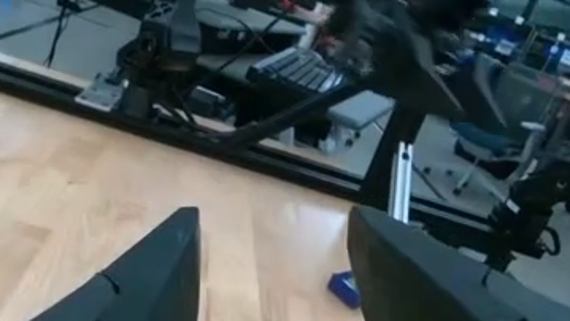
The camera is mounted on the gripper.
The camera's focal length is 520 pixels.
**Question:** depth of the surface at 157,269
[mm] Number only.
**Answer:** 75

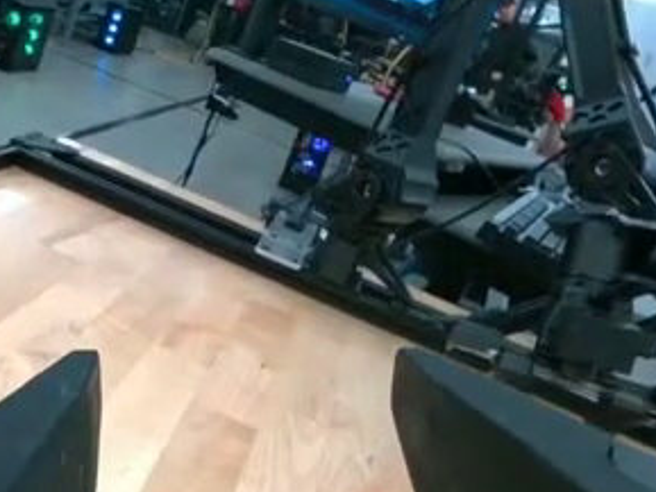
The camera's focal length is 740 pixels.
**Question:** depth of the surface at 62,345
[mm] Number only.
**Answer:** 478

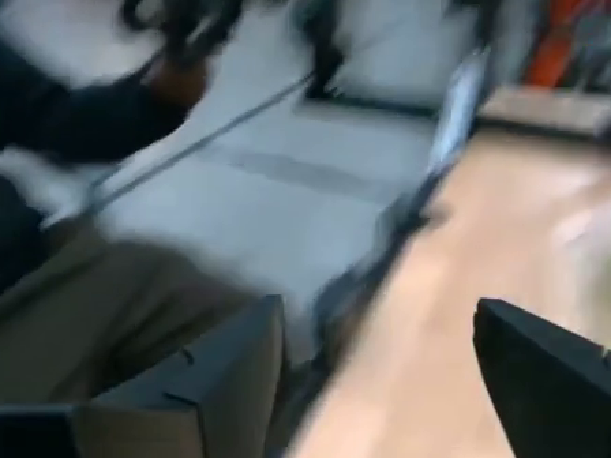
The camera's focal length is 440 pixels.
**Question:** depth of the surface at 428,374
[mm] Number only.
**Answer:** 316

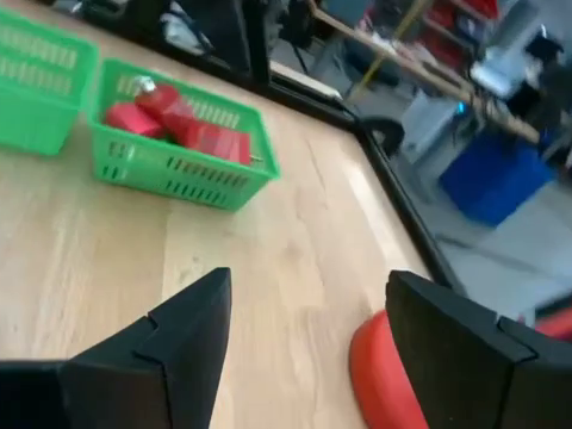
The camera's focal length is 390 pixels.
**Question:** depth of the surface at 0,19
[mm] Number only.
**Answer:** 296

